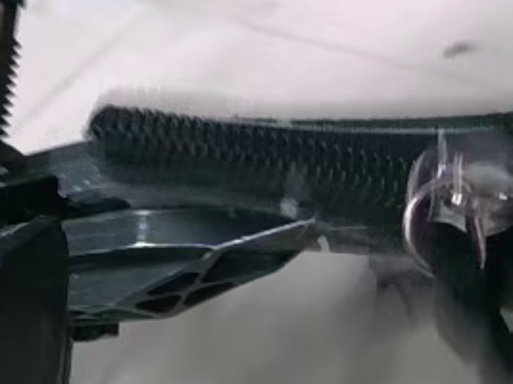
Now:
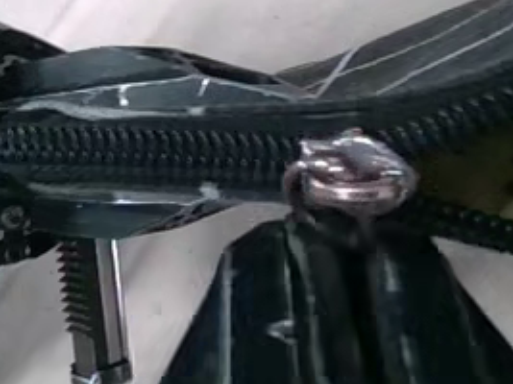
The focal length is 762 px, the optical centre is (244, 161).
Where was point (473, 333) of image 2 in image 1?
on the gripper
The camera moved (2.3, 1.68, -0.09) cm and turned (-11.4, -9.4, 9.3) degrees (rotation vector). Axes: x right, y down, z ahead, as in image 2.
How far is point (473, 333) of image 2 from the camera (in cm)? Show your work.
Match in image 1: it moves with the camera, so can't triangulate
Estimated depth: about 6.7 cm
